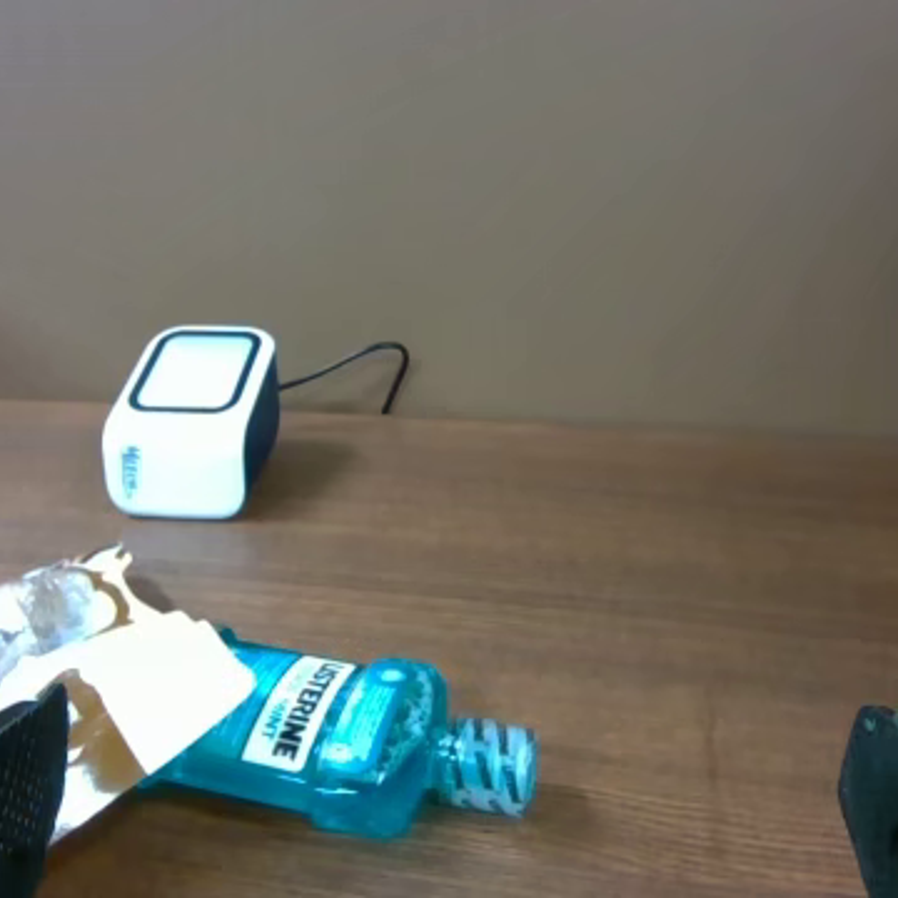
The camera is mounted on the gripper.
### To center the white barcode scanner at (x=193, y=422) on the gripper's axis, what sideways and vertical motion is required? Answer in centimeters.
left 15.9 centimeters, down 11.7 centimeters

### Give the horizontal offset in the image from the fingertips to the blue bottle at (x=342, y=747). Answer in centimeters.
left 3.9 centimeters

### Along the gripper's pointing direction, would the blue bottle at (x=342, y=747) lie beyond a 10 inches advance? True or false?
false

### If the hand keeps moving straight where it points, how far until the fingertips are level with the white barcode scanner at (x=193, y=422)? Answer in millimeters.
373 millimeters

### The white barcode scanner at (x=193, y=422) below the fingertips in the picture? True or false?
false

